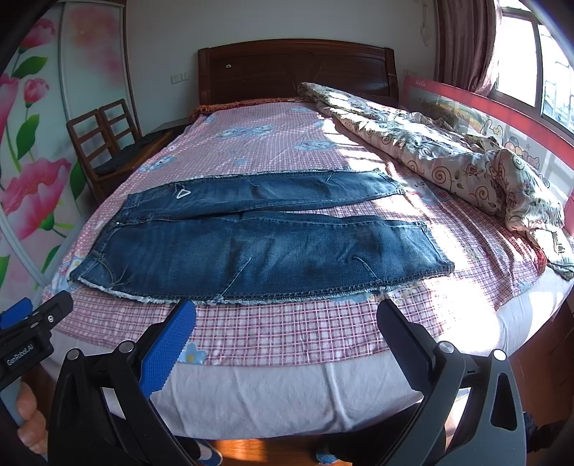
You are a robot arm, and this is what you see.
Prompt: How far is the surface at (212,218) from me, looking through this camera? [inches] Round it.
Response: Approx. 18 in

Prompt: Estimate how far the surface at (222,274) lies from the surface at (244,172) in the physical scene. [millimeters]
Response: Approx. 393 mm

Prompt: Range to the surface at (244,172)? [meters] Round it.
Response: Approx. 0.64 m

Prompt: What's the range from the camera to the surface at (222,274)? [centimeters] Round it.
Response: Approx. 35 cm

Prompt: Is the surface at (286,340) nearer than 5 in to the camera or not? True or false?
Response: False

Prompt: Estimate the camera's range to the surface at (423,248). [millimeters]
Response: Approx. 372 mm

